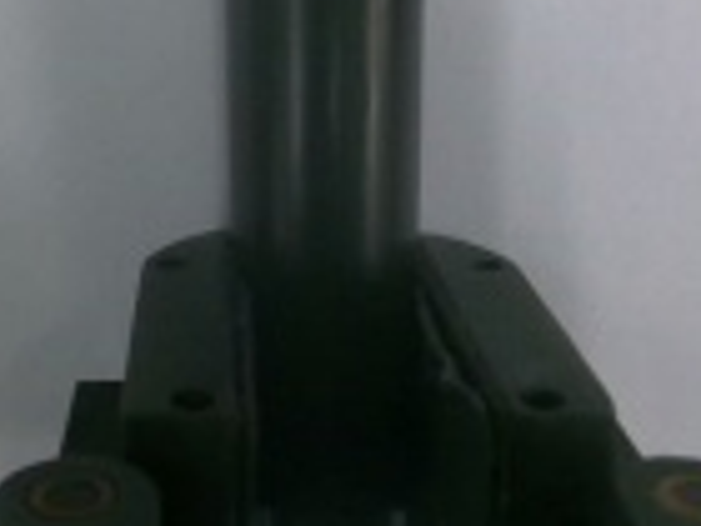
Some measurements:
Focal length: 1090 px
Measured point to point, pixel (508, 187) and the black handle @ (322, 162) are 3 cm apart.
In camera coordinates, pixel (12, 338) has a depth of 11 cm.
The distance from the camera to the black handle @ (322, 162) comes out to 8 cm.
From the lens, pixel (593, 242) is about 11 cm away.
The distance from the camera to pixel (102, 503) is 6 cm.
The segment joining pixel (102, 503) and pixel (142, 117) has a length of 5 cm.
In camera coordinates, pixel (142, 117) has a depth of 10 cm.
Measured from the camera, pixel (503, 438) is 7 cm away.
